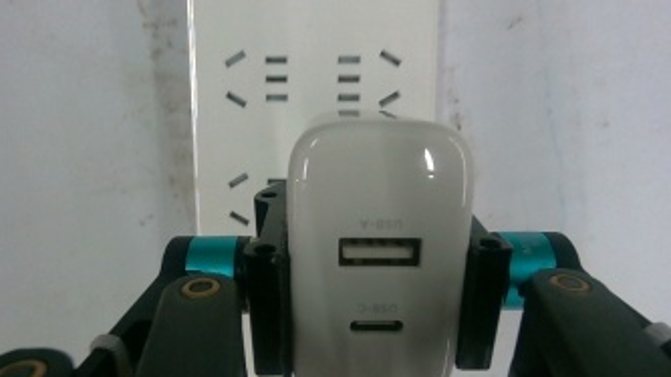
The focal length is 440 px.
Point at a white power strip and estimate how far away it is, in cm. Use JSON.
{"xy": [297, 59], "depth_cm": 15.1}
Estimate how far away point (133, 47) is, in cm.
18.0
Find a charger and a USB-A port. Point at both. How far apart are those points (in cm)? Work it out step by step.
Charger: pixel (379, 206), depth ~ 8.4 cm
USB-A port: pixel (379, 253), depth ~ 8.6 cm
Difference across the image ~ 0.9 cm
Depth difference = 8.6 - 8.4 = 0.2 cm
Total distance = sqrt(difference across the image**2 + depth difference**2) = sqrt(0.9**2 + 0.2**2) = 0.9 cm
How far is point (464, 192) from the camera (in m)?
0.083
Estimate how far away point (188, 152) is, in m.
0.186
